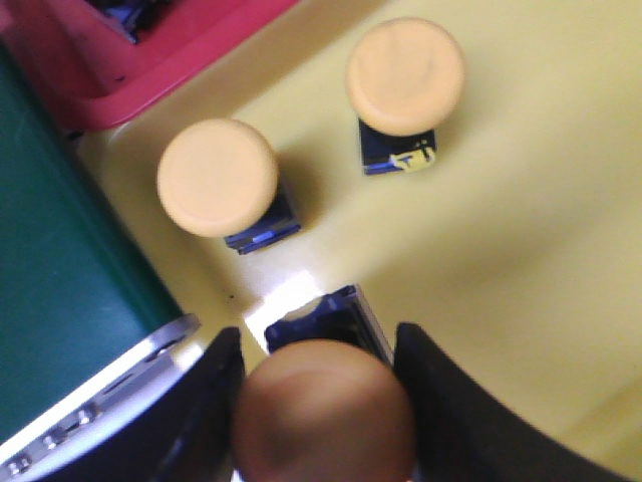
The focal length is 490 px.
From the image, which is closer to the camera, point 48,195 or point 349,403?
point 349,403

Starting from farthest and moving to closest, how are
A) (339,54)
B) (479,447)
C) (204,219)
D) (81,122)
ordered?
(339,54), (81,122), (204,219), (479,447)

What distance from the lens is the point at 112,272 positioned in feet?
0.539

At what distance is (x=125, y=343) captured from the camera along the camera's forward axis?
0.159m

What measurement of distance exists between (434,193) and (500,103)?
0.166ft

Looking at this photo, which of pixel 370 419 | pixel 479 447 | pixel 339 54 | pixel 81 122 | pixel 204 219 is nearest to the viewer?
pixel 479 447

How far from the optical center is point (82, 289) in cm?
16.3

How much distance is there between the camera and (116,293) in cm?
16.2

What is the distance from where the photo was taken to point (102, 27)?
248 mm

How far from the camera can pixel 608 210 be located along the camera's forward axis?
0.217 m

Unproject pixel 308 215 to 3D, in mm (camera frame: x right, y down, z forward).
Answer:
(-4, -7, 228)

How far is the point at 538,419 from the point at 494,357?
0.030 m

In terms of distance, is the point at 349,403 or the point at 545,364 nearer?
the point at 349,403

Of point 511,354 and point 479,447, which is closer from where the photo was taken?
point 479,447

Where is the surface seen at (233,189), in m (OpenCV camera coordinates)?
(-0.026, -0.013, 0.154)

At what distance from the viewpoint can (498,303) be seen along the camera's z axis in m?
0.216

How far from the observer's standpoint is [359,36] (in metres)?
0.235

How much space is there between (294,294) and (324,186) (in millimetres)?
52

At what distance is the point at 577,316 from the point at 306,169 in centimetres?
13.5

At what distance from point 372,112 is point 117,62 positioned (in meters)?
0.153

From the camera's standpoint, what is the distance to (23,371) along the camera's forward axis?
16.1 cm

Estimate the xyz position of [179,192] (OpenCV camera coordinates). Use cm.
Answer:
(-4.4, -1.2, 15.6)

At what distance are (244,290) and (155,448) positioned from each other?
0.160m
